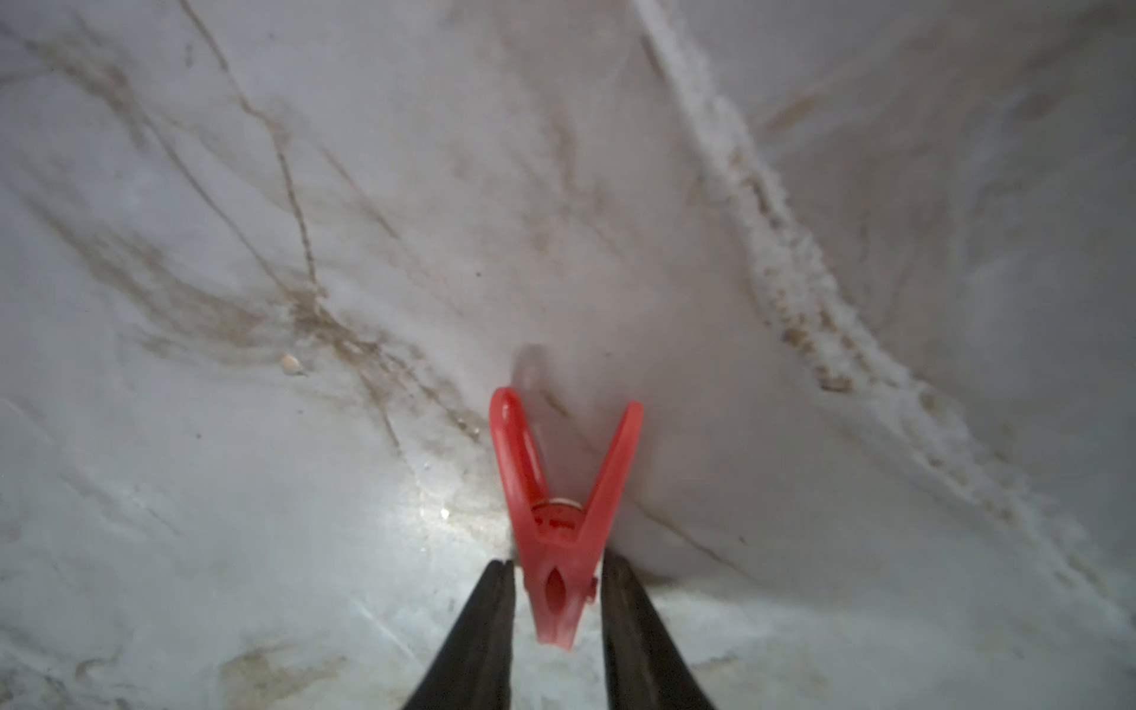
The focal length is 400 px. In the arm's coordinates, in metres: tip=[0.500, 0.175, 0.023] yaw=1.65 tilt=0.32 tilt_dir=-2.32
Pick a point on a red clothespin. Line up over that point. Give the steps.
Red clothespin: at (554, 533)
Spot straight below the gripper: (562, 580)
Error right in the image ~ 0.000 m
Error up in the image ~ 0.018 m
Image right, in the arm's axes = (cos(yaw), sin(yaw)) = (cos(1.65), sin(1.65)) = (-0.079, 0.997)
Image up, in the arm's axes = (-sin(yaw), cos(yaw)) = (-0.997, -0.079)
Move = error right * image right + error up * image up = 0.000 * (-0.079, 0.997) + 0.018 * (-0.997, -0.079) = (-0.018, -0.001) m
New position = tip + move = (0.500, 0.175) + (-0.018, -0.001) = (0.482, 0.174) m
Length of the move = sqrt((-0.018)**2 + (-0.001)**2) = 0.018 m
Lined up to begin with (within 0.02 m)? 0.018 < 0.02, so yes
